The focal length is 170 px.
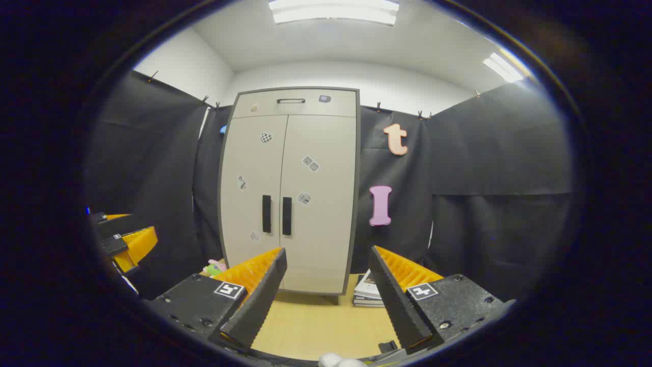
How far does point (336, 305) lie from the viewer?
58.0cm

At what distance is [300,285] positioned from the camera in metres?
0.541

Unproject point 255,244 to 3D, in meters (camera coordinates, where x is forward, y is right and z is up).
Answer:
(0.546, -0.270, -0.244)

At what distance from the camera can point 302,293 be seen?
542mm

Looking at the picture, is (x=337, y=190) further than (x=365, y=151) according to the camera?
No

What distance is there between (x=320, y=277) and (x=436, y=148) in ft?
4.239

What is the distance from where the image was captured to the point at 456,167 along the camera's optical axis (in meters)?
0.882

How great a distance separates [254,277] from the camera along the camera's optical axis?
9.1cm

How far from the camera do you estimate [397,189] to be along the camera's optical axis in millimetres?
1098

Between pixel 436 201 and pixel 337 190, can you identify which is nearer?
pixel 337 190

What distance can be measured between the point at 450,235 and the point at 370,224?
2.080ft

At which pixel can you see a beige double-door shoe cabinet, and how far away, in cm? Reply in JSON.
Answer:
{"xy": [290, 188], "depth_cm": 54.8}

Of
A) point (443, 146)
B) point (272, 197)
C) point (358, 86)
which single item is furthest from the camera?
point (358, 86)

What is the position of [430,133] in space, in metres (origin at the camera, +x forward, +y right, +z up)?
(1.146, 0.892, 0.533)

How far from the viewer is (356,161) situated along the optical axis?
1.817ft

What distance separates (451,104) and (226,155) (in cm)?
217.9

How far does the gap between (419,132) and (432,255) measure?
1.156m

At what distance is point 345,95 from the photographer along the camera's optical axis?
57.8cm
